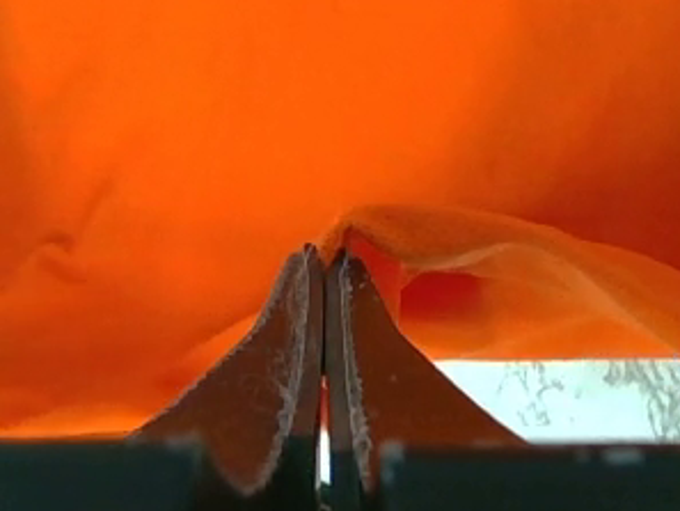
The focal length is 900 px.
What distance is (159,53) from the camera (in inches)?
14.46

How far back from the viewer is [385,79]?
31.0 cm

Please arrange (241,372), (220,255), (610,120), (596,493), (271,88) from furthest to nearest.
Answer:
1. (220,255)
2. (271,88)
3. (610,120)
4. (241,372)
5. (596,493)

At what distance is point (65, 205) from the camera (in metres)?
0.428

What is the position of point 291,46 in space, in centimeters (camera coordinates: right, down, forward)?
(-1.8, -7.8, 32.8)

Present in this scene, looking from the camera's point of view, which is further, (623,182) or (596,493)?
(623,182)

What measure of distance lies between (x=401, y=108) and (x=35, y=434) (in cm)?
21.2

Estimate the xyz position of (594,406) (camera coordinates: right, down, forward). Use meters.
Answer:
(0.084, 0.049, 0.303)

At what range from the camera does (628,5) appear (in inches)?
10.12

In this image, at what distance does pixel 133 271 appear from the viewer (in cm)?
40.8

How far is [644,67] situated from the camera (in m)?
0.260

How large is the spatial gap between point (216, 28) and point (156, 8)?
0.033 meters

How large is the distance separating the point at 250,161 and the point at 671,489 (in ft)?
1.080

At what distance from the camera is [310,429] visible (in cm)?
8.5

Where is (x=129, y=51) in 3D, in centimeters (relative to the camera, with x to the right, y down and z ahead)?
(-9.0, -8.8, 37.6)

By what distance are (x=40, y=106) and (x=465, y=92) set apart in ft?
0.732

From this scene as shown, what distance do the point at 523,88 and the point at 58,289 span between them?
0.814ft

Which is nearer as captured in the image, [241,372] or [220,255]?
[241,372]

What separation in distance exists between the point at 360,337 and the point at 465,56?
0.202 m

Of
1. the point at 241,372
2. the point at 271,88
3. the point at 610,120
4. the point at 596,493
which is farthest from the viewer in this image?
the point at 271,88

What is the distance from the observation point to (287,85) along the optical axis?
335mm

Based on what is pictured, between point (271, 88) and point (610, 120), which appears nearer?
point (610, 120)

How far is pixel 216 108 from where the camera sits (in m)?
0.359
